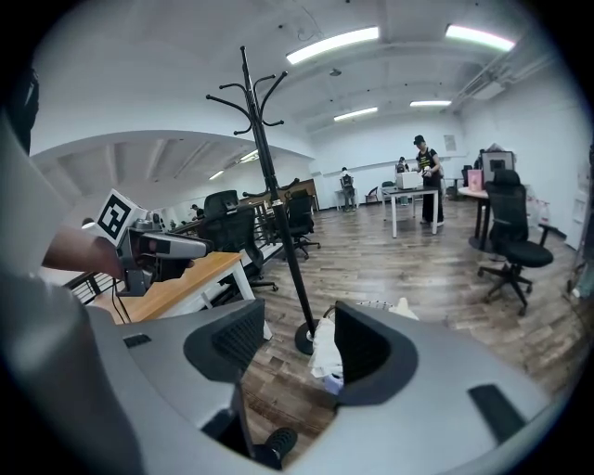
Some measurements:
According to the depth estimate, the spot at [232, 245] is 1.2 meters from the camera.
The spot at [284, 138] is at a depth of 3.1 meters.
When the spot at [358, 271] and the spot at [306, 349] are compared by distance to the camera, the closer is the spot at [306, 349].
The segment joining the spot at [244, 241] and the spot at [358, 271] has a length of 1.3 meters.
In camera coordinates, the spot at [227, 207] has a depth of 1.0 meters.
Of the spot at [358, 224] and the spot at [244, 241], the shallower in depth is the spot at [244, 241].
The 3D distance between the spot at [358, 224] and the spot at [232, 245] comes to 2.7 meters.
